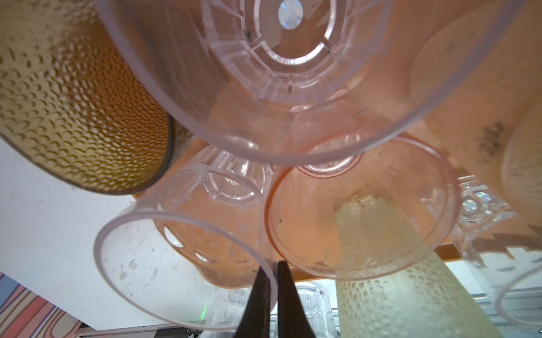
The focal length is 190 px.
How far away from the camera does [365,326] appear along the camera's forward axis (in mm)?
94

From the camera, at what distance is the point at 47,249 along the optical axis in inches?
10.25

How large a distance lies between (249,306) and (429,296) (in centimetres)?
8.9

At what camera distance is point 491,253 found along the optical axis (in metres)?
0.142

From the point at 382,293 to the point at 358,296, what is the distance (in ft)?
0.041

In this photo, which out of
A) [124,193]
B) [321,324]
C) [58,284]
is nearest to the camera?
[124,193]

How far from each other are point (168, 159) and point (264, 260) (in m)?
0.057

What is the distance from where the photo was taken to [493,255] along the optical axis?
0.141m

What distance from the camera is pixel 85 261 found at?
26.6 cm

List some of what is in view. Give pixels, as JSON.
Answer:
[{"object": "clear glass", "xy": [181, 234]}]

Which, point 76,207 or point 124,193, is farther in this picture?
point 76,207

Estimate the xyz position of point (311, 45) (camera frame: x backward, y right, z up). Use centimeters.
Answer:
(-11.4, 2.4, 6.8)

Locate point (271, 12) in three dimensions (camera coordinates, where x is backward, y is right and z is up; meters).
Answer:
(-0.109, 0.000, 0.083)

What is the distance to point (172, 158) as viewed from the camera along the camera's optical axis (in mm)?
69

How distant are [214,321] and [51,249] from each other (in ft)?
1.011

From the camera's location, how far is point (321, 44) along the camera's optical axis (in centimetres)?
11.3

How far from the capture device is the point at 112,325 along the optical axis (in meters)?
0.372

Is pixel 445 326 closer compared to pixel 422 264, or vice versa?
pixel 445 326
